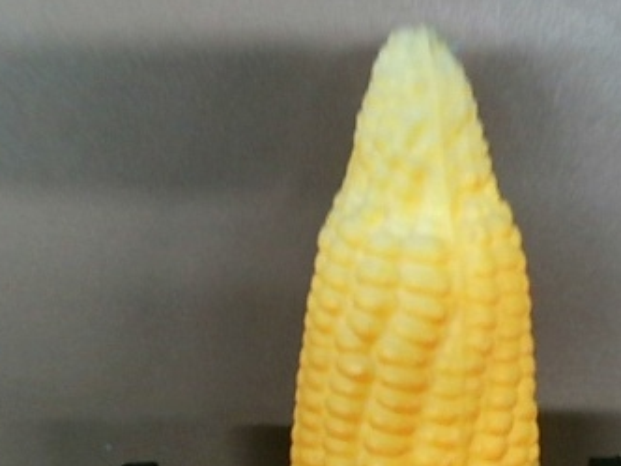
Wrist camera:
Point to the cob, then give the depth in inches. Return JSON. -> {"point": [416, 369], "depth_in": 4.6}
